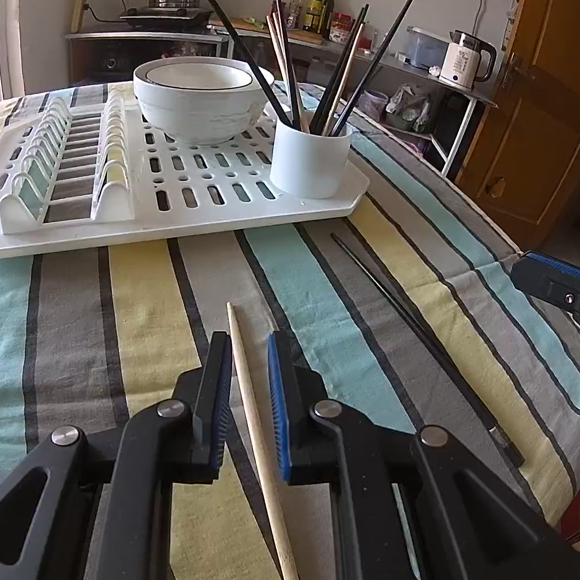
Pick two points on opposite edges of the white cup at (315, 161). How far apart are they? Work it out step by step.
True size ≈ 6.4 cm
Edge pixels: (272, 158), (345, 164)
Size in the image = √((345 - 272)² + (164 - 158)²) = 73 px
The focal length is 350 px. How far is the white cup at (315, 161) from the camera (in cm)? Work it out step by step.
Depth = focal length · true size / size in the image = 350 · 6.4 / 73 = 30.7 cm
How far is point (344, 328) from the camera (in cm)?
21.6
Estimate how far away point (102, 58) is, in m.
1.318
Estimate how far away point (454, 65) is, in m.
1.044
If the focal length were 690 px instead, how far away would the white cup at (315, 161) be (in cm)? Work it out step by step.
Depth = focal length · true size / size in the image = 690 · 6.4 / 73 = 60.5 cm
